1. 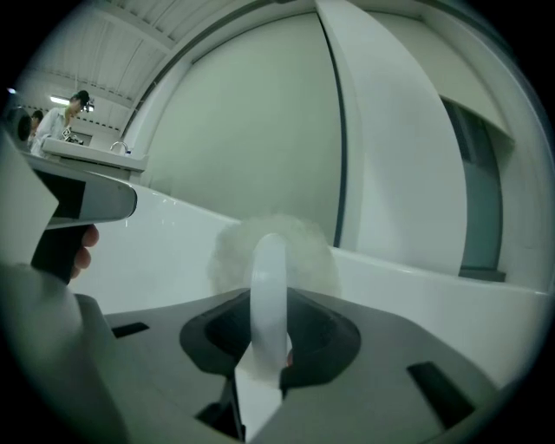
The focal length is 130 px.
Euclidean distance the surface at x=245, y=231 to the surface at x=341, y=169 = 35.0 cm
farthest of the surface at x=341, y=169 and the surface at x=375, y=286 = the surface at x=341, y=169
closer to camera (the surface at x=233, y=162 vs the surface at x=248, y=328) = the surface at x=248, y=328
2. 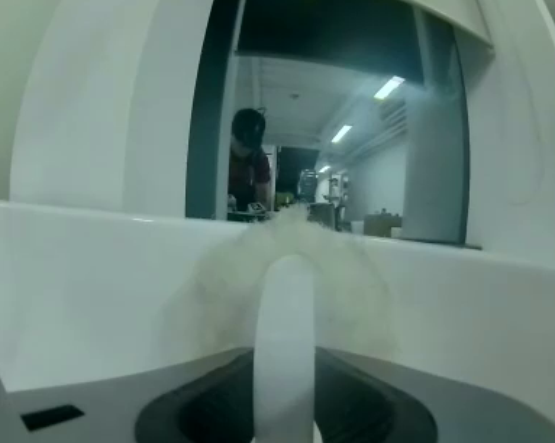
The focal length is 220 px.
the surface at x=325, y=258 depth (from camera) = 12.6 cm
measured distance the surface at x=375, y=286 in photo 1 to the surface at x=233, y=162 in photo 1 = 52.9 cm
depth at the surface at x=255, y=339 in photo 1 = 8.5 cm
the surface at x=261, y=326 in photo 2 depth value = 9.8 cm
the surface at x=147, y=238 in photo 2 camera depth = 15.6 cm
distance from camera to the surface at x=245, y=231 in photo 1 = 13.2 cm
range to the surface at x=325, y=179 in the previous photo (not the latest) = 36.0 cm
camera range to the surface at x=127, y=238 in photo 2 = 15.9 cm
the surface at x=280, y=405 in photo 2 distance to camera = 8.3 cm
